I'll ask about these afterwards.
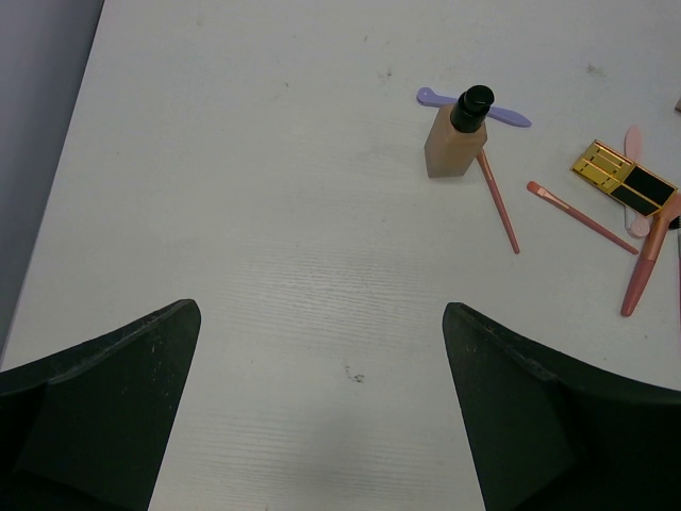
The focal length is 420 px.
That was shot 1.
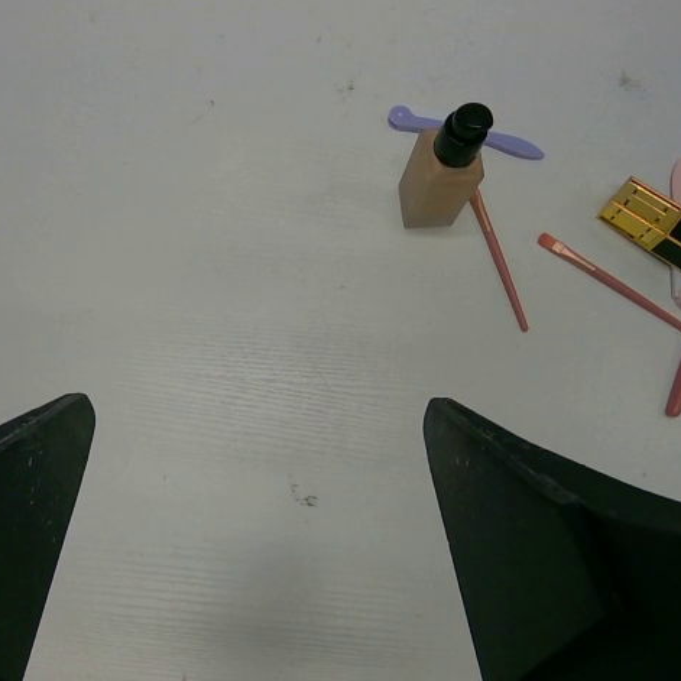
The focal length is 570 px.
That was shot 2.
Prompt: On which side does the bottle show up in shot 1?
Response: Right

